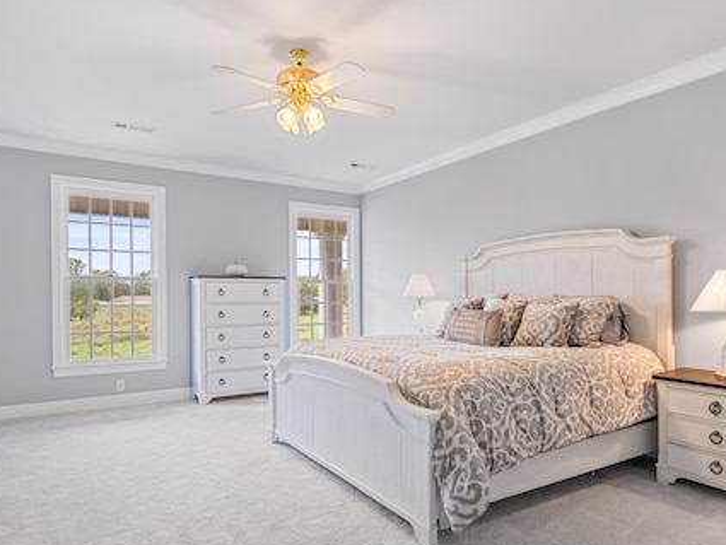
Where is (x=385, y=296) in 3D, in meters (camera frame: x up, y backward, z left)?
(-0.28, -6.49, -0.28)

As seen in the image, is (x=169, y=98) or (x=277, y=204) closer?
(x=169, y=98)

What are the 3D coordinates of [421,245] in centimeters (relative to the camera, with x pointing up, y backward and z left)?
(31, -587, -65)

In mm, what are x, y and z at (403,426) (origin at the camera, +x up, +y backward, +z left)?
(-742, -2595, -202)

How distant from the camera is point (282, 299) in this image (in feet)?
19.6

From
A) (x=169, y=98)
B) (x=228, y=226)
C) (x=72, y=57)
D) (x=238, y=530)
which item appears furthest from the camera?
(x=228, y=226)

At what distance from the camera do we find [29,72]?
3405 millimetres

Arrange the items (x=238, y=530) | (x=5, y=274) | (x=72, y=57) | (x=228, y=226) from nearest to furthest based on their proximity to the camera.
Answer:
(x=238, y=530) → (x=72, y=57) → (x=5, y=274) → (x=228, y=226)

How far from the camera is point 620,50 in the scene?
122 inches

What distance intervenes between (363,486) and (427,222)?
3.38 m

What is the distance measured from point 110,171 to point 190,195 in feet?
2.71

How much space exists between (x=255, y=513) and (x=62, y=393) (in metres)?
3.24

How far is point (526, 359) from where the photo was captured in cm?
295

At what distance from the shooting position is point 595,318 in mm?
3566

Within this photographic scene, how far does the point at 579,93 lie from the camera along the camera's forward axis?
3.79 meters

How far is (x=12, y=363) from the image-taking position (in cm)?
490

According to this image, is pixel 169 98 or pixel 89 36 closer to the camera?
pixel 89 36

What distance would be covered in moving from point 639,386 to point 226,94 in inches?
133

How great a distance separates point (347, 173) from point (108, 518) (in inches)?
174

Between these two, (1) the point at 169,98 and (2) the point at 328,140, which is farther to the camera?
(2) the point at 328,140

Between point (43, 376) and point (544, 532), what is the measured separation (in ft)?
15.1

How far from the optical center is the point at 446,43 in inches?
117

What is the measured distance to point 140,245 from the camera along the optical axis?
564 cm
